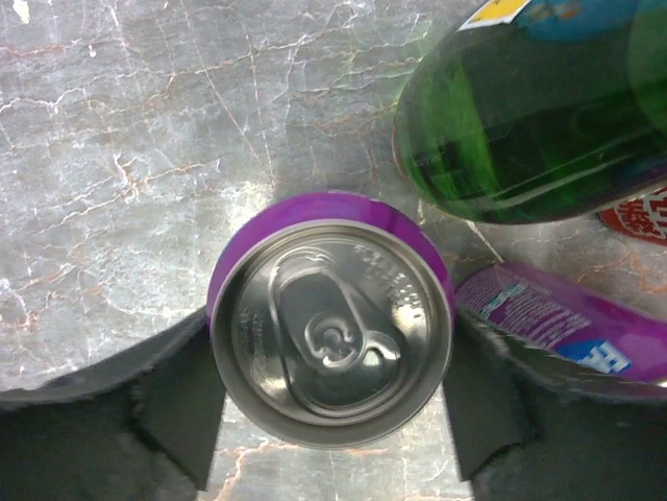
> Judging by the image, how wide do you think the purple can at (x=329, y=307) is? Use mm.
Approximately 56 mm
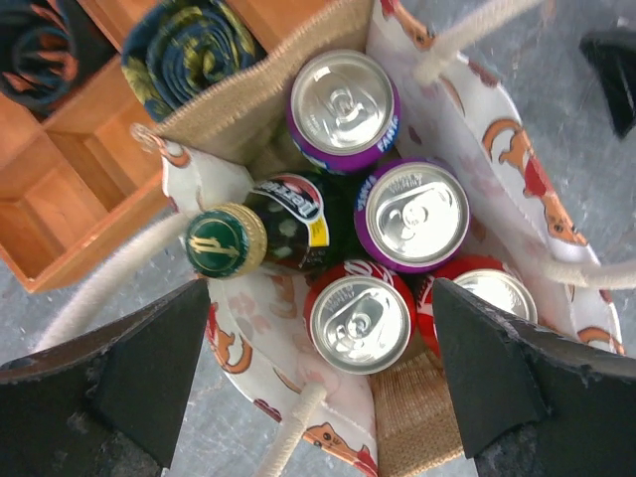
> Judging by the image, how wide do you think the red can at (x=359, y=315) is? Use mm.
Approximately 60 mm
